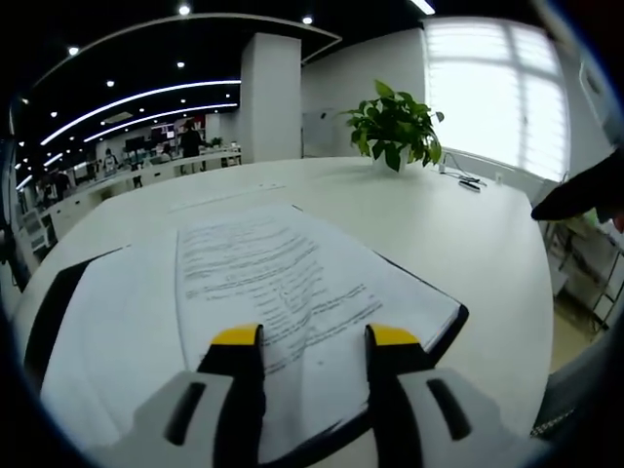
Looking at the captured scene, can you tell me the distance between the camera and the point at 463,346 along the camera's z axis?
101mm

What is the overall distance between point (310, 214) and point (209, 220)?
0.522 ft

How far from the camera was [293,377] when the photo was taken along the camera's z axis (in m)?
0.09

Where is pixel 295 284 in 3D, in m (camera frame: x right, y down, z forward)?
(-0.015, 0.040, 0.160)

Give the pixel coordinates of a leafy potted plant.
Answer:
(395,128)

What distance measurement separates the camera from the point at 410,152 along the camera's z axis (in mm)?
702

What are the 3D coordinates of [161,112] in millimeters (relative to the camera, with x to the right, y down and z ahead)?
(-4746, -3753, 4189)

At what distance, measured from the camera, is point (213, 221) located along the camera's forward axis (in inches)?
10.84

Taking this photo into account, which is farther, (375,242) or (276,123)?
(276,123)

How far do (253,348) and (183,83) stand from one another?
547.7 centimetres

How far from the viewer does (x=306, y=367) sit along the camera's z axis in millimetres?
94

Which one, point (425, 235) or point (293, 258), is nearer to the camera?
point (293, 258)

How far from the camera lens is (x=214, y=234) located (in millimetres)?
240

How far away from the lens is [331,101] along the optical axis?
2931 millimetres

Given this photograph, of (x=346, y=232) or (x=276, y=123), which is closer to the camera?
(x=346, y=232)

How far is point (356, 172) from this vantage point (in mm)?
722

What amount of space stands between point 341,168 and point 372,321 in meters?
0.75

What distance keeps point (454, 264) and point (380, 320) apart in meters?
0.14
